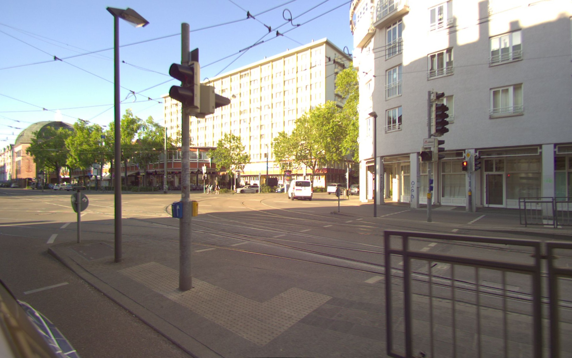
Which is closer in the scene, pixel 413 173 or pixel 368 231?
pixel 368 231

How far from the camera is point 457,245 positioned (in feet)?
27.8

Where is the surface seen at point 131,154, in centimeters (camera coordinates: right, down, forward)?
(-2905, -446, 5771)

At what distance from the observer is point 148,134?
52.8 meters

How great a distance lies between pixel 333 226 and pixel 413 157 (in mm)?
9049

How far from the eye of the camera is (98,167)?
2696 inches

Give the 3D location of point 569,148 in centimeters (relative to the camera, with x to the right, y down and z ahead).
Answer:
(1353, -134, 1397)

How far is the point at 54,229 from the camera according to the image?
37.6ft

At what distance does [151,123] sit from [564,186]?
5368 cm

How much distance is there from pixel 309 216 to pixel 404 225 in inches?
237

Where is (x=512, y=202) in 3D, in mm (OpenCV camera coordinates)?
(14011, 1459, 18009)

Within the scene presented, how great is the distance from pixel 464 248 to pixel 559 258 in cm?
192

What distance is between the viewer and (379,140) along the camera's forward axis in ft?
70.0

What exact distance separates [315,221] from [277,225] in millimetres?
2681

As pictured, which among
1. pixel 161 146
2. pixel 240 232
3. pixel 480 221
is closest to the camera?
pixel 240 232

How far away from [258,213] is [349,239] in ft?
40.5

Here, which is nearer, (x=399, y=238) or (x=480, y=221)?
(x=399, y=238)

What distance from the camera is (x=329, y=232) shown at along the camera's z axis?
1107cm

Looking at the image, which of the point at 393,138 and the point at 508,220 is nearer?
the point at 508,220

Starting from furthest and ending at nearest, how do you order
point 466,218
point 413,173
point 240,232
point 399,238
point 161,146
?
point 161,146, point 413,173, point 466,218, point 240,232, point 399,238

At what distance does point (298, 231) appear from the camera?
450 inches

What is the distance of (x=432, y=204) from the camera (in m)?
21.1

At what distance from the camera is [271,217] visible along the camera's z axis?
17967 mm
